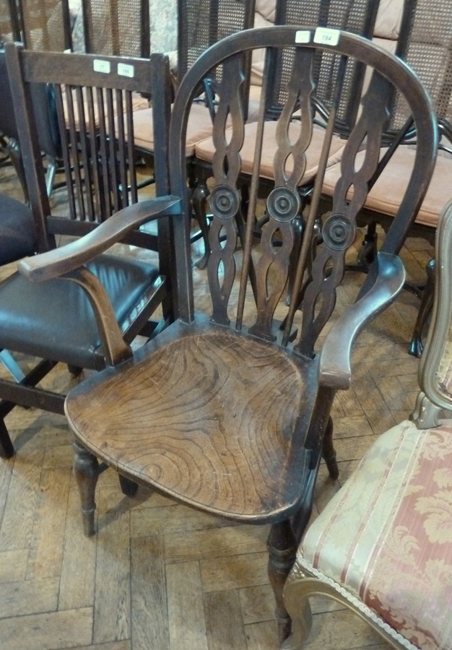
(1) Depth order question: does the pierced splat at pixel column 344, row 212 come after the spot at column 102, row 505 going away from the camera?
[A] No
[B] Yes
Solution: A
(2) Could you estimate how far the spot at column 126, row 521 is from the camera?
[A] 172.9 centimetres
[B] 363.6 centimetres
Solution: A
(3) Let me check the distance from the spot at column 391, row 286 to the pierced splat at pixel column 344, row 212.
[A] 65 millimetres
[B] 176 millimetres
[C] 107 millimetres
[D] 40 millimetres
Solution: B
